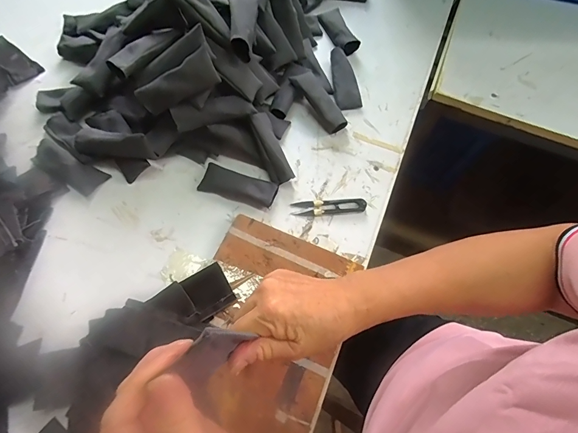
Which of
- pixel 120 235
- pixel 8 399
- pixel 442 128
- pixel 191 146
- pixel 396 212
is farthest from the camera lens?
pixel 396 212

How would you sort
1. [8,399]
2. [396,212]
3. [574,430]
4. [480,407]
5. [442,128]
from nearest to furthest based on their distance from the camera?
1. [574,430]
2. [480,407]
3. [8,399]
4. [442,128]
5. [396,212]

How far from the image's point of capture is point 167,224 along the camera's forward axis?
1.538 feet

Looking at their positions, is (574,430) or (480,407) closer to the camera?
(574,430)

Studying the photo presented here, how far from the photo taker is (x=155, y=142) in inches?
19.10

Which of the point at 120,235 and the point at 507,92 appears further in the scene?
the point at 507,92

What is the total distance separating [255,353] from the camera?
0.266m

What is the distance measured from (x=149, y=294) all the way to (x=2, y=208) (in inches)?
7.45

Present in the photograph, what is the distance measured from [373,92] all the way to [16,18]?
0.634 meters

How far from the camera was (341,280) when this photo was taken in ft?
1.002

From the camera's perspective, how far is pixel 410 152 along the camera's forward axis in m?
0.964

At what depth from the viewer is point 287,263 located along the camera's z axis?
44.6cm

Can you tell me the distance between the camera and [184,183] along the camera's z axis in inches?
19.52

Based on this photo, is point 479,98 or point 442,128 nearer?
point 479,98

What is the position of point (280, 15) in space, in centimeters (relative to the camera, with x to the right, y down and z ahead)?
(-1.3, -30.3, 53.5)

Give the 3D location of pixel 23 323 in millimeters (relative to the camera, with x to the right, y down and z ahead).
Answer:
(-296, 119, 397)

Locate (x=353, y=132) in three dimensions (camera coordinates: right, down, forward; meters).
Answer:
(0.100, -0.130, 0.549)

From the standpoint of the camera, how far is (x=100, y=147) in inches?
18.26

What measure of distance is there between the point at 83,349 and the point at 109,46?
403 mm

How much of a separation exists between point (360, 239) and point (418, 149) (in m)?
0.557

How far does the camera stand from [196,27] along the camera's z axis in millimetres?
413

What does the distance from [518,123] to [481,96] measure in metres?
0.072

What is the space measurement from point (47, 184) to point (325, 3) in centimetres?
56.2
